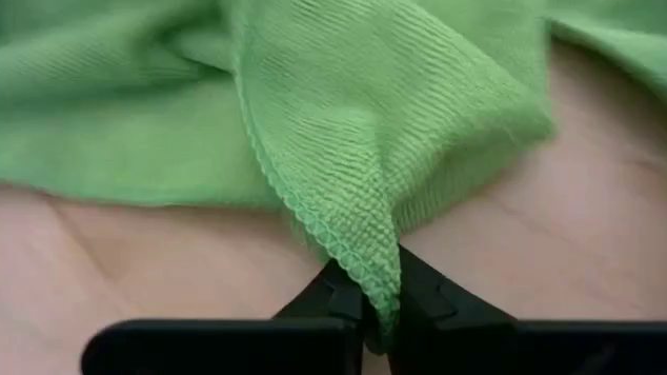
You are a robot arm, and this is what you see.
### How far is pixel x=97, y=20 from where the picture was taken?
5.1 inches

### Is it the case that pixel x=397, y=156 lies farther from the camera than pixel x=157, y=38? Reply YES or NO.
NO

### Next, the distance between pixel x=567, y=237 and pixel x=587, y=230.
0.3 inches

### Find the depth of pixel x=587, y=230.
4.4 inches

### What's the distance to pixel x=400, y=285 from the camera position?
2.9 inches

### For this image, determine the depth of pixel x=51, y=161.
4.9 inches

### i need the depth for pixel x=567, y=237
4.4 inches

